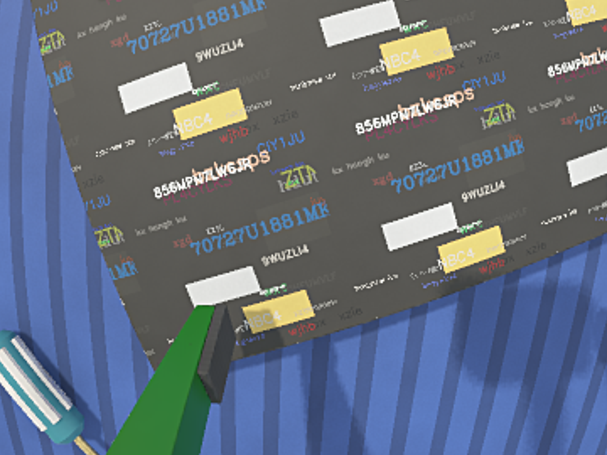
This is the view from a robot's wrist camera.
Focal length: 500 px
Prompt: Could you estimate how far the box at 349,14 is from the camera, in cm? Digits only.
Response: 11.2

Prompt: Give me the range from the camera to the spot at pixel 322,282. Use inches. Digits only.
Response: 5.0

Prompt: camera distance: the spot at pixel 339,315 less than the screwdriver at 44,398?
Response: yes

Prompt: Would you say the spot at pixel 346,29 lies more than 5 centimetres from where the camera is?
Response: yes

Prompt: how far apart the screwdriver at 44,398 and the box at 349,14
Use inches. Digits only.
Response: 6.5

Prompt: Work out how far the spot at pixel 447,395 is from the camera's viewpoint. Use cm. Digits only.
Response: 17.4

